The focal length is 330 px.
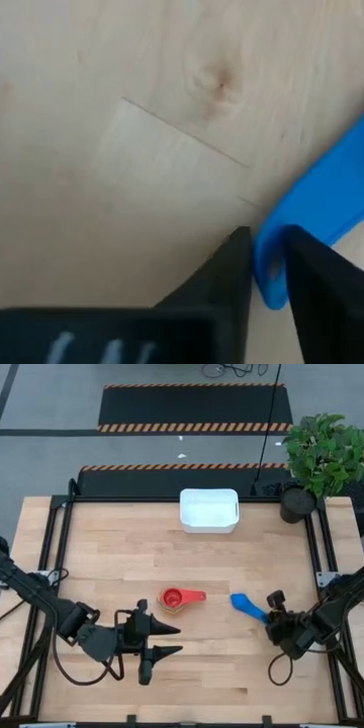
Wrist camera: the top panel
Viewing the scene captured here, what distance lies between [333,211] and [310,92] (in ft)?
0.14

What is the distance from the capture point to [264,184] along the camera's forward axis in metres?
0.10

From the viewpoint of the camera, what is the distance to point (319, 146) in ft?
0.37

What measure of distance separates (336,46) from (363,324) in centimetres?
10.1

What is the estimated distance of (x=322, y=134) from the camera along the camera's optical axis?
112 mm

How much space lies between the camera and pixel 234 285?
65 millimetres

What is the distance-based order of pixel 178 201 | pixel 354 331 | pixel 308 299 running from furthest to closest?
1. pixel 178 201
2. pixel 308 299
3. pixel 354 331

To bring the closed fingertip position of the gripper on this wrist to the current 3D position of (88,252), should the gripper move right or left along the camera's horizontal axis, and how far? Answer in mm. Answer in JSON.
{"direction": "left", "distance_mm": 50}

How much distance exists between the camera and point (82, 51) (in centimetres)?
8.2

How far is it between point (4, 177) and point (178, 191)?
1.61 inches

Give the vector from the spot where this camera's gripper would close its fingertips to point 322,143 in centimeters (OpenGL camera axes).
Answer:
(2.4, 3.3, -0.6)

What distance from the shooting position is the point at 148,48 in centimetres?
8.8

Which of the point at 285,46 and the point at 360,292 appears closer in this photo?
the point at 360,292

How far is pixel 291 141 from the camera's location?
0.351 feet

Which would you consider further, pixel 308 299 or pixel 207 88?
pixel 207 88

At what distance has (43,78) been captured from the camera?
8.0 cm

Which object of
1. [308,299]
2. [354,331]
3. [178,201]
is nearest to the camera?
[354,331]

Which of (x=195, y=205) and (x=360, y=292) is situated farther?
(x=195, y=205)

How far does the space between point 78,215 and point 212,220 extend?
3.7 cm

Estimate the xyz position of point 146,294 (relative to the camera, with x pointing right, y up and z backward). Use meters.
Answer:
(-0.009, -0.031, -0.091)

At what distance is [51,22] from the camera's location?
3.14 inches

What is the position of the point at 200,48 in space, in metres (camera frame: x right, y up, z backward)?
(0.006, 0.038, -0.093)

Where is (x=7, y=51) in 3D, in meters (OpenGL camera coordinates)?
(-0.037, 0.028, -0.077)

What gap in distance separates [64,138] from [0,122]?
1.3 cm

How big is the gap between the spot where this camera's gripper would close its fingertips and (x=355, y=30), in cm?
8.7
